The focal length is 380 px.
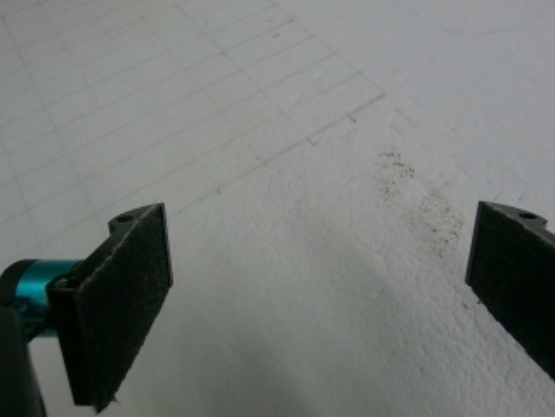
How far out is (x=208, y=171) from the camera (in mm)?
165

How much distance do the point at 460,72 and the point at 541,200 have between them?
79mm

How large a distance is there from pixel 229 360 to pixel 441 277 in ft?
0.261

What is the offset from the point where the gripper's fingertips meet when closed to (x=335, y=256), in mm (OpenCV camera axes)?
(13, 11, 29)

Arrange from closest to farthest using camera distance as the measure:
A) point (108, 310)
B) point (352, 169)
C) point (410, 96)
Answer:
point (108, 310), point (352, 169), point (410, 96)

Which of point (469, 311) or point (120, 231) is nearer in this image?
point (120, 231)

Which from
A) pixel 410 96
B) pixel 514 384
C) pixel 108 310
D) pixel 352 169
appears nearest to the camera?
pixel 108 310

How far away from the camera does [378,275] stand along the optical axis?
0.136m

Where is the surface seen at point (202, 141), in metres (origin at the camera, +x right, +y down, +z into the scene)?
(-0.035, -0.031, 0.175)

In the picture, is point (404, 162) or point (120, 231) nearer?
point (120, 231)

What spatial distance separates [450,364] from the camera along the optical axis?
0.393ft

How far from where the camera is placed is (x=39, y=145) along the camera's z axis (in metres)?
0.179

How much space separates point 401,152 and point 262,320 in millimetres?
94

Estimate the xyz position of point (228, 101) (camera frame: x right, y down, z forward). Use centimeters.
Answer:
(-2.5, -5.3, 18.8)

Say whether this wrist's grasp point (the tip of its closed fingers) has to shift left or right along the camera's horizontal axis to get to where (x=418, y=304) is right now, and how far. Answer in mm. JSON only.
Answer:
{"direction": "right", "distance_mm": 40}

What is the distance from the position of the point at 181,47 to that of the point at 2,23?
122 millimetres

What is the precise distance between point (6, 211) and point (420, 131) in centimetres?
18.5

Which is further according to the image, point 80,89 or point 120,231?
point 80,89

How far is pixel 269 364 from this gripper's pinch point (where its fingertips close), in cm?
4.7

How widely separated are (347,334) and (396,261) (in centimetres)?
3.3

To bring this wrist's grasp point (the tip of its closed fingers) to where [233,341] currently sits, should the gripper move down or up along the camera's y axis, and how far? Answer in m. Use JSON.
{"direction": "down", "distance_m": 0.038}

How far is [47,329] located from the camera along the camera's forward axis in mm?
69

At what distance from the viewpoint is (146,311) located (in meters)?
0.086

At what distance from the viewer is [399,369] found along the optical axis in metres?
0.120

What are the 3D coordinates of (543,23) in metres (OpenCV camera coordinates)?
(0.148, -0.103, 0.208)

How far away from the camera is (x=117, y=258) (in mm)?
74

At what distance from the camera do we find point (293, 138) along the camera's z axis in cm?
17.3
